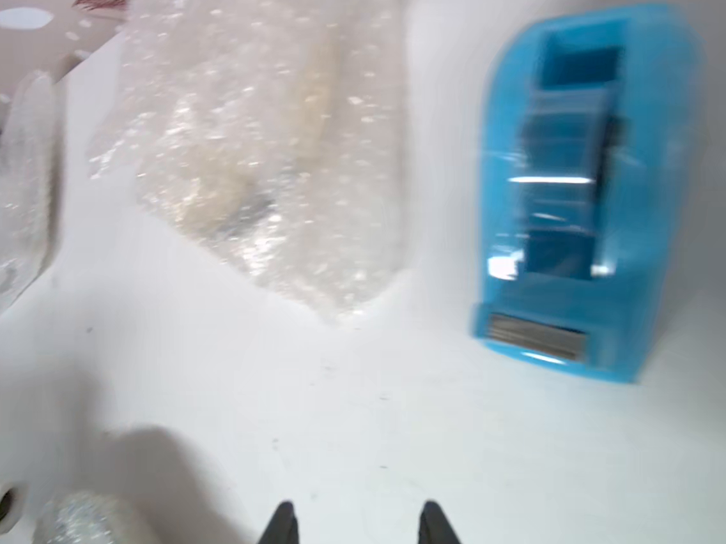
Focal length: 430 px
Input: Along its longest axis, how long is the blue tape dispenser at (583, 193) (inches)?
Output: 3.7 inches
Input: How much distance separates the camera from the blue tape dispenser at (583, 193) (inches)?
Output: 4.5 inches
